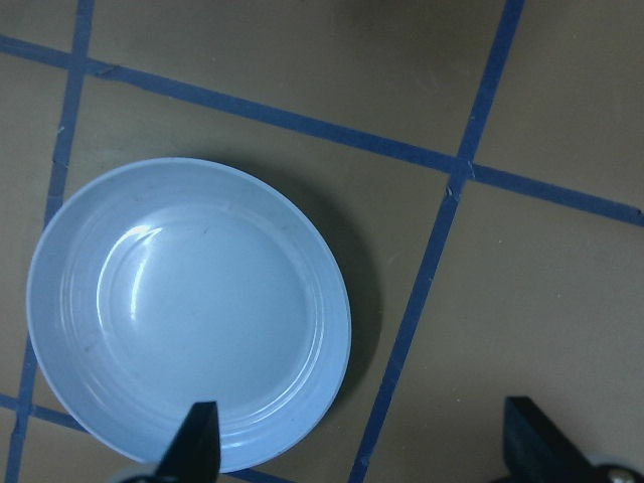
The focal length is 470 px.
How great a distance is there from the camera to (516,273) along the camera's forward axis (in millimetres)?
284

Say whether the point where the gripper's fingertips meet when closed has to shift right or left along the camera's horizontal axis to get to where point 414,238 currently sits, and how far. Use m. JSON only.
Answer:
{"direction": "right", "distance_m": 0.043}

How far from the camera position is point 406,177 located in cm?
27.9

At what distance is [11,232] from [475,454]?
33.9 centimetres

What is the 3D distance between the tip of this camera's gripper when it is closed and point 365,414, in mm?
161

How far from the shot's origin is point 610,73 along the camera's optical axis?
25.9 cm

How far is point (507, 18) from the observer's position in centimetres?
25.8

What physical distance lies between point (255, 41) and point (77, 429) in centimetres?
29.0

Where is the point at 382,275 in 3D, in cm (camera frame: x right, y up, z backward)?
(3.7, -2.1, -29.1)

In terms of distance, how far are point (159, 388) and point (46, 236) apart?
122 mm

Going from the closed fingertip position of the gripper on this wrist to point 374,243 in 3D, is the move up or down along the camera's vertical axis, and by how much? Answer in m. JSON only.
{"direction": "up", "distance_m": 0.057}

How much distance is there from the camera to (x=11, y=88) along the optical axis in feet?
0.943

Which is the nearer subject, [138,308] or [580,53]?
[580,53]

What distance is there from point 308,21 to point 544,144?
0.153 meters

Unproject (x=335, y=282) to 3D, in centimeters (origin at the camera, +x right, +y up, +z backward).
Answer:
(0.7, -2.4, -27.1)

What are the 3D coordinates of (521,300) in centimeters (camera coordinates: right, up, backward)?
(12.1, -3.6, -28.7)

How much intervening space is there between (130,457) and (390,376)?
176mm

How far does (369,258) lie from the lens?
290 mm

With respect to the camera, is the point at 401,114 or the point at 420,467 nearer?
the point at 401,114

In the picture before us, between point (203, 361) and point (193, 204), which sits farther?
point (203, 361)

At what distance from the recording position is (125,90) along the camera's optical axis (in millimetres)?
283

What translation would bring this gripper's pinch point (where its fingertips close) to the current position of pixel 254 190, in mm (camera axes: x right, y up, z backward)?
(-52, 87, -108)

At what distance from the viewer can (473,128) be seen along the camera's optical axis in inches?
10.65

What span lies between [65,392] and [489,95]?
0.319 meters

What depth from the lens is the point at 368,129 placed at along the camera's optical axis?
27.5 centimetres
